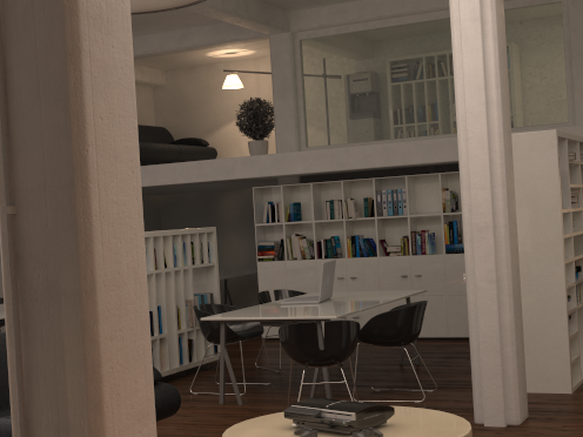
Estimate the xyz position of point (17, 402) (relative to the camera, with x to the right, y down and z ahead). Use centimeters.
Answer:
(-99, 66, 371)

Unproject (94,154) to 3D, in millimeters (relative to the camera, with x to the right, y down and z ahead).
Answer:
(-692, -225, 3633)

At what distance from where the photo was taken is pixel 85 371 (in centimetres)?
358

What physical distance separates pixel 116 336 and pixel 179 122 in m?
19.1

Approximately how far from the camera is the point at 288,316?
1082 cm

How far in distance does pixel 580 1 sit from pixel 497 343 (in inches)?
299

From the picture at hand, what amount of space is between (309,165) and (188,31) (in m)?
3.65

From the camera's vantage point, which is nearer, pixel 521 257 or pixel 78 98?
pixel 78 98

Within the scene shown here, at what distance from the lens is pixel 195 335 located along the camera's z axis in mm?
13545

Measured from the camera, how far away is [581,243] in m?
12.7

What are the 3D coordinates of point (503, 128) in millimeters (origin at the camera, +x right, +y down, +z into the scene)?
(1883, -800, 9413)

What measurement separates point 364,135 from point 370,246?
187 centimetres

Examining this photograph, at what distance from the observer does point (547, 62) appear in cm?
1563

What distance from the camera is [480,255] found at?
9.40m

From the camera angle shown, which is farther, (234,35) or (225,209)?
(225,209)

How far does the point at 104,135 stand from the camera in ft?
12.1

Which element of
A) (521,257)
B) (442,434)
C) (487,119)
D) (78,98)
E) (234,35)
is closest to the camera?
(78,98)

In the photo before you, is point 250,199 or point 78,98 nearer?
point 78,98

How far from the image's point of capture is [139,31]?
17.8 meters

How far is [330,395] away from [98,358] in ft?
23.9

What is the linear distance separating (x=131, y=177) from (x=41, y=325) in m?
0.63

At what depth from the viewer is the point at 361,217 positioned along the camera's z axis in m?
16.2

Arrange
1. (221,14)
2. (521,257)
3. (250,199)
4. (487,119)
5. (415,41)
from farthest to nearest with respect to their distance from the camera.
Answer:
(250,199) → (415,41) → (221,14) → (521,257) → (487,119)
